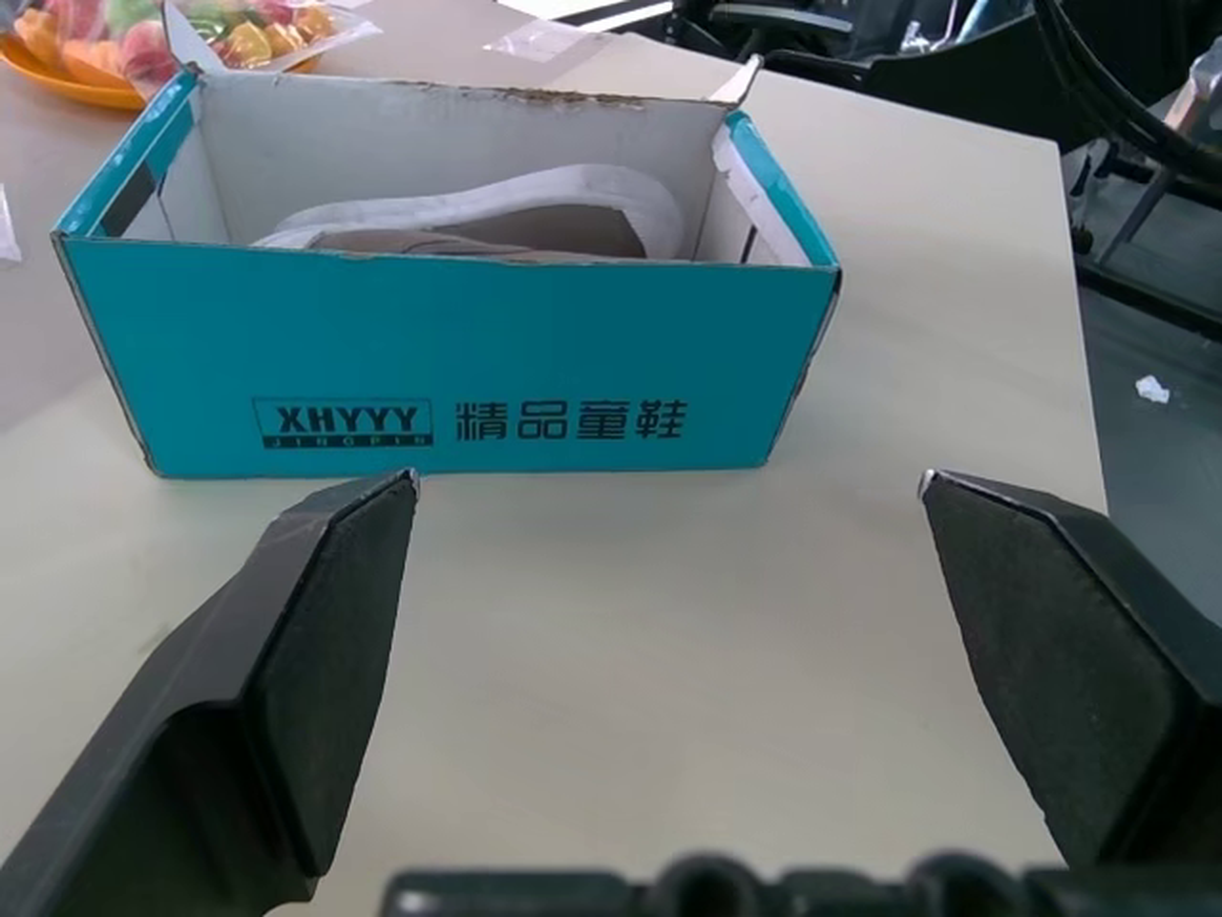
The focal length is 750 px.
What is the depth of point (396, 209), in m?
0.28
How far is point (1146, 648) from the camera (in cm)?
6.3
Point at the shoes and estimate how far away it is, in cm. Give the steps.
Pixel: (478, 218)
Opposite edges: (302, 212), (682, 212)
Size in the image = 682 − 302 = 380 px
Real size ≈ 14.7 cm
Depth = focal length × real size / size in the image = 750 × 14.7 / 380 = 29.0 cm
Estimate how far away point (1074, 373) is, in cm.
37.6
